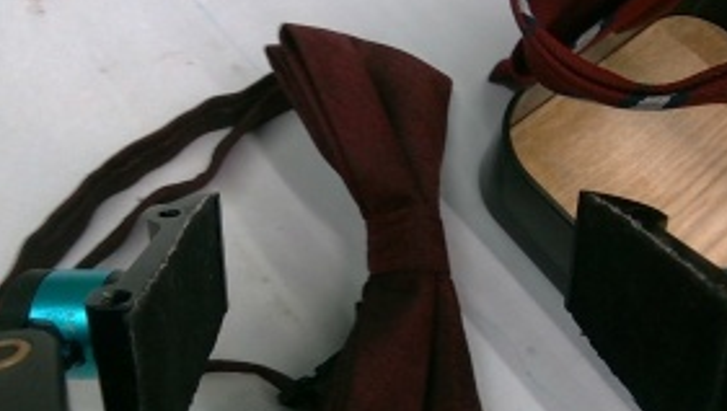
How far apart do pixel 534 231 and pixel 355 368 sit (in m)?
0.062

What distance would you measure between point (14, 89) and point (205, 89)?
5.8 centimetres

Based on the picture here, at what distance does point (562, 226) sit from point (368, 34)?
0.290 ft

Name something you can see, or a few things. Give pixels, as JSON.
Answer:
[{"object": "dark maroon bow tie", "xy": [386, 288]}]

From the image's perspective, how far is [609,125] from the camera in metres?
0.162

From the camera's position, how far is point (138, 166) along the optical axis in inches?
6.03

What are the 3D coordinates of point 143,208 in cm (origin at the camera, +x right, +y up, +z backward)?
(-6.1, -0.1, -15.4)

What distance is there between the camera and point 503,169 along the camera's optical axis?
14.2cm

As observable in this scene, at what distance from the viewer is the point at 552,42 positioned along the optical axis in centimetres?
10.1

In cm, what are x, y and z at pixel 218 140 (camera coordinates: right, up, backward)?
(-4.3, 1.9, -16.3)

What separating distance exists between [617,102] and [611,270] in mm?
28

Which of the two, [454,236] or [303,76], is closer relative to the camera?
[303,76]

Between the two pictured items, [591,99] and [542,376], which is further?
[542,376]

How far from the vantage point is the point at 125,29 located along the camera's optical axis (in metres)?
0.175

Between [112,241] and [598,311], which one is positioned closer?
[598,311]

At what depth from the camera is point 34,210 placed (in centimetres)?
15.2

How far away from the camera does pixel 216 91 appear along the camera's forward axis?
0.169 meters

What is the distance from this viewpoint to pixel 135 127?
16.3 centimetres
